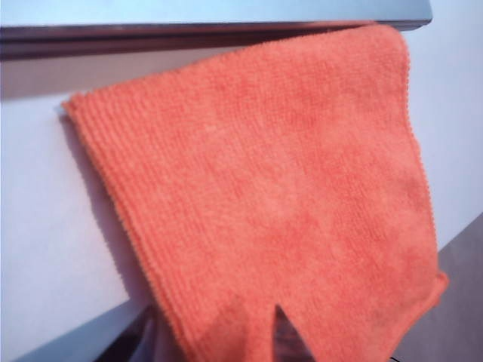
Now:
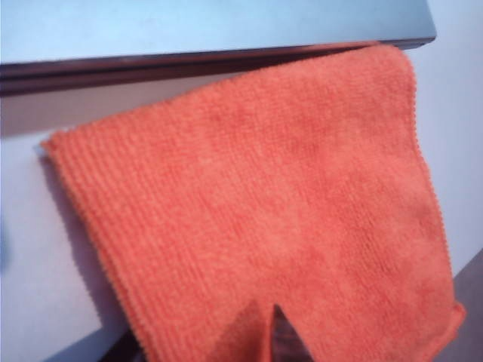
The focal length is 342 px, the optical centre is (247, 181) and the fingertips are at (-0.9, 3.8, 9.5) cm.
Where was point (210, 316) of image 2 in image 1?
[212, 265]
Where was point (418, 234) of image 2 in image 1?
[406, 205]
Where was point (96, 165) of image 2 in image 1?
[113, 126]
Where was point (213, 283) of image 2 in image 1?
[215, 238]
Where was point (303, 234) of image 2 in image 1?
[298, 200]
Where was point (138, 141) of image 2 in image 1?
[150, 106]
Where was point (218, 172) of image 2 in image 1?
[222, 139]
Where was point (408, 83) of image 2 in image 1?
[402, 62]
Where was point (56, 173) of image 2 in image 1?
[76, 132]
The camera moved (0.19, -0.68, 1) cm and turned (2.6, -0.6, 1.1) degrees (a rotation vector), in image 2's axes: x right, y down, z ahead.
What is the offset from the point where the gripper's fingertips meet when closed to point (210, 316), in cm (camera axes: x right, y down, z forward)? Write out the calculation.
Same point in image 1: (212, 265)
Lens distortion: small
Corrected for the turn = (212, 265) rotated by (-2.6, 0.6, -1.1) degrees = (217, 282)
Parallax in y = 282 - 316 = -34 px
Pixels from centre = 282 - 181 = 101 px
Depth = (focal length · move down - pixels from centre · move ahead) / parallax = (342 · (-0.68) - 101 · 1) / (-34) = (-232.56 - 101) / (-34) = -333.56 / (-34) = 9.8 cm
Right of the camera = (x - centre x) · depth / focal length = (210 - 247) · 9.8 / 342 = -1.1 cm
Down from the camera = (y - centre y) · depth / focal length = (316 - 181) · 9.8 / 342 = 3.9 cm
Offset = (right, down, depth) - fingertips = (-1.1, 3.9, 9.8) - (-0.9, 3.8, 9.5) = (-0.2, 0.1, 0.3) cm
Between the fingers? yes
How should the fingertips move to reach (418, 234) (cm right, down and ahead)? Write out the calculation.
Same point in image 1: (406, 205)
Lens distortion: small
Corrected for the turn = (406, 205) rotated by (-2.6, 0.6, -1.1) degrees = (412, 218)
Parallax in y = 218 - 234 = -16 px
Pixels from centre = 218 - 181 = 37 px
Depth = (focal length · move down - pixels from centre · move ahead) / parallax = (342 · (-0.68) - 37 · 1) / (-16) = (-232.56 - 37) / (-16) = -269.56 / (-16) = 16.8 cm
Right of the camera = (x - centre x) · depth / focal length = (418 - 247) · 16.8 / 342 = 8.4 cm
Down from the camera = (y - centre y) · depth / focal length = (234 - 181) · 16.8 / 342 = 2.6 cm
Offset = (right, down, depth) - fingertips = (8.4, 2.6, 16.8) - (-0.9, 3.8, 9.5) = (9.3, -1.2, 7.3) cm
Between the fingers? no
